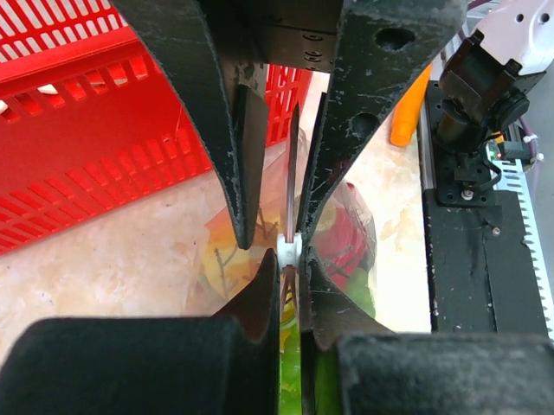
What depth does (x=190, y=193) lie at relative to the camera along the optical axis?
0.456m

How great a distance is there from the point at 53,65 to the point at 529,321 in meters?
0.472

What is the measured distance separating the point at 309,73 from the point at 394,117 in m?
0.169

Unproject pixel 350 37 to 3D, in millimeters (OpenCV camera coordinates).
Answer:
(14, -33, 72)

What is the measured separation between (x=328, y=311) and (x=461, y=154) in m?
0.439

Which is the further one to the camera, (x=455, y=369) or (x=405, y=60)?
(x=405, y=60)

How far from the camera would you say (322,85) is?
52.7cm

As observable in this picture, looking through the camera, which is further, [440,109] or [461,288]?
[440,109]

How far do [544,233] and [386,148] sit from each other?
21.2 cm

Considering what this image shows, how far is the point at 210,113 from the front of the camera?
4.25 inches

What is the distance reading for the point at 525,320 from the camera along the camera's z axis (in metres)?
0.377

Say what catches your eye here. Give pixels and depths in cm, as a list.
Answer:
- pink zipper (291,208): 14.5 cm

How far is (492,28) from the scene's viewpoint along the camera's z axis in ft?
1.106

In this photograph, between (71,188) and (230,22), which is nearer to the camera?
(230,22)

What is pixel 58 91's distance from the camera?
0.257 meters

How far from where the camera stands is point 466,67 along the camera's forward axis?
366mm

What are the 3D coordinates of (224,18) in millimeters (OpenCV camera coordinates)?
(-12, -45, 90)

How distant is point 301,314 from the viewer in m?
0.086
